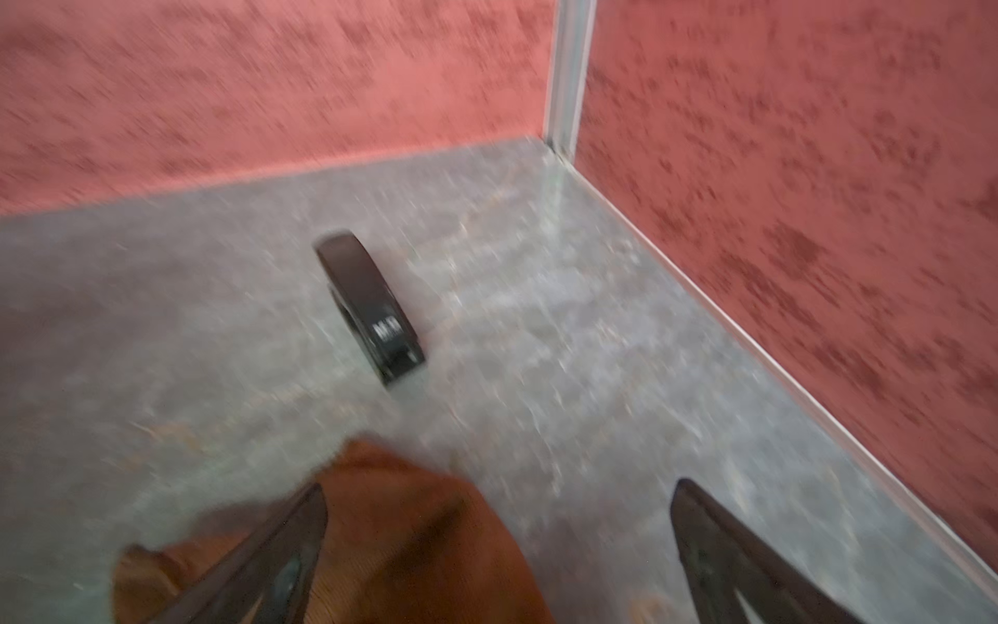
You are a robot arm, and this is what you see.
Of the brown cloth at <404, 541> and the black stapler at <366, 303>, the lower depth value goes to the brown cloth.
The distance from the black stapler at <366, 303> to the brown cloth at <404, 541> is 12.1 cm.
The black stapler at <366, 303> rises 4.6 cm from the table.
